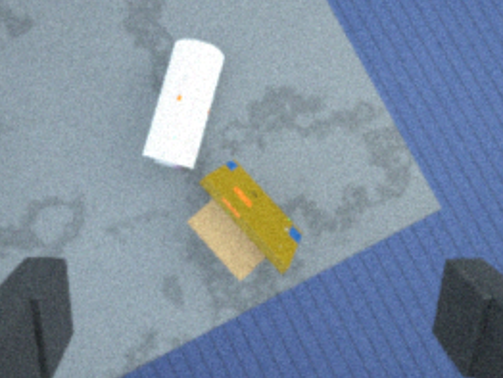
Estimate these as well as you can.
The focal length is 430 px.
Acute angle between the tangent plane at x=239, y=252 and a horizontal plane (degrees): 0 degrees
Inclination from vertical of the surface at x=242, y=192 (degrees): 25 degrees
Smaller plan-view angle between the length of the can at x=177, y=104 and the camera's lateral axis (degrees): 75 degrees
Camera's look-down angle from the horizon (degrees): 85 degrees
